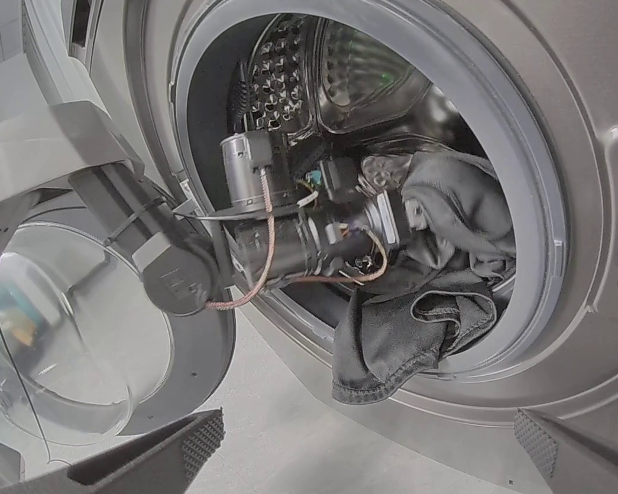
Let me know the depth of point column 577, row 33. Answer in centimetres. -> 6.1
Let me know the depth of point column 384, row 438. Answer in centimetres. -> 51.1
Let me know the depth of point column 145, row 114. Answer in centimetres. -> 29.8
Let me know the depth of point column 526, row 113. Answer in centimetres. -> 8.6
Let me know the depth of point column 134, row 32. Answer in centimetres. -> 21.3
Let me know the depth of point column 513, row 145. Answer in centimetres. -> 9.5
